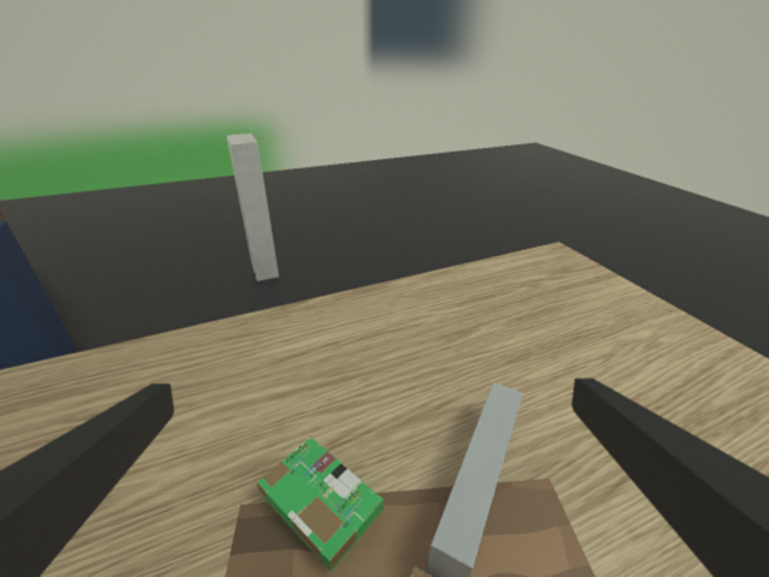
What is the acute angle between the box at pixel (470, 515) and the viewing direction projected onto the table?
approximately 27 deg
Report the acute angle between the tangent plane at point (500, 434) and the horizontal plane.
approximately 0 deg
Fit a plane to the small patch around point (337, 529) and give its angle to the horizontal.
approximately 0 deg
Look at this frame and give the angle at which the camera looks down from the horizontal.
approximately 33 deg
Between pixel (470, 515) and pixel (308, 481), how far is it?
approximately 190mm
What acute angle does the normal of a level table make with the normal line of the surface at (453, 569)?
approximately 90 deg
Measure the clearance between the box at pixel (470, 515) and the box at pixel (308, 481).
approximately 69mm
